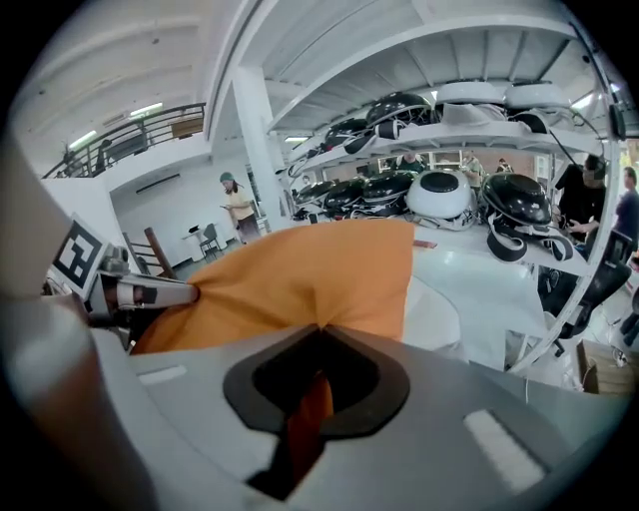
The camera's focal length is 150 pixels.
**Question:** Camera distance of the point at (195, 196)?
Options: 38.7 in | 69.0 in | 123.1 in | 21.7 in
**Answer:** 123.1 in

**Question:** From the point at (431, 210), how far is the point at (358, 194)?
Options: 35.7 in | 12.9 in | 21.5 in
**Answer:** 21.5 in

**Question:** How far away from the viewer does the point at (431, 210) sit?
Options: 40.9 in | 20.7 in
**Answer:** 20.7 in

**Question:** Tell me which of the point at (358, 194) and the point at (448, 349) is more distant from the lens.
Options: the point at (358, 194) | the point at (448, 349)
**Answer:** the point at (358, 194)

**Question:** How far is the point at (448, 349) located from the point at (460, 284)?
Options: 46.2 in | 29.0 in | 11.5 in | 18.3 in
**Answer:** 18.3 in

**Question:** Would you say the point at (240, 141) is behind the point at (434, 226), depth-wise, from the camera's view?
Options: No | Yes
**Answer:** Yes

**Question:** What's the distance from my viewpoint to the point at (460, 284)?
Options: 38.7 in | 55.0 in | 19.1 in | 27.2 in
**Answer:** 27.2 in

